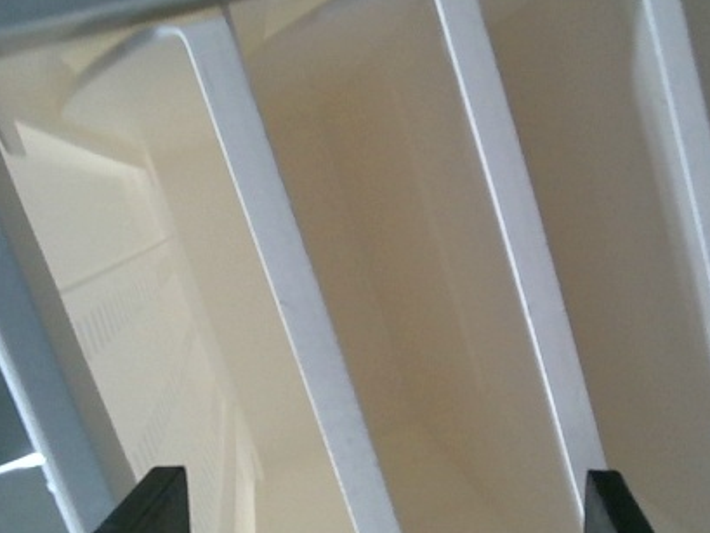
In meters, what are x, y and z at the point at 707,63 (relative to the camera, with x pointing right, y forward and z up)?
(0.145, 0.260, 0.084)

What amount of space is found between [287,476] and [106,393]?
0.318 m

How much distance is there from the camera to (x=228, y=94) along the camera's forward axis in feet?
0.560

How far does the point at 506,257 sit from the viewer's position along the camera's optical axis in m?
0.197

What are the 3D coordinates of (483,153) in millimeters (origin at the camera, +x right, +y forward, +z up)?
(37, 187, 32)

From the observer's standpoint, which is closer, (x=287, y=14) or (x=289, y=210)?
(x=289, y=210)

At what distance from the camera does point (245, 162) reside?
17.2 centimetres

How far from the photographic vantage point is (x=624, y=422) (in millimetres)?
306

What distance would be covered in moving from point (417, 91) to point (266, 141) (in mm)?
82

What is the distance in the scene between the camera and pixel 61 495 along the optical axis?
0.173 meters

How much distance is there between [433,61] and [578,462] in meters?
0.131

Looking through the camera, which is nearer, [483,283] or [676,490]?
[483,283]

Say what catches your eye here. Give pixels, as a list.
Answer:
- uppermost drawer (111, 245)

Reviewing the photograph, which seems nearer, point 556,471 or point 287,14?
point 287,14

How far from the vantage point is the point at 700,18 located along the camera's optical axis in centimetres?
25.4

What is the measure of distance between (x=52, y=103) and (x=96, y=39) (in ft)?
0.154

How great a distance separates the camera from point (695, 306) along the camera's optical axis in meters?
0.224

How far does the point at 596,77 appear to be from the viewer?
23.9 centimetres
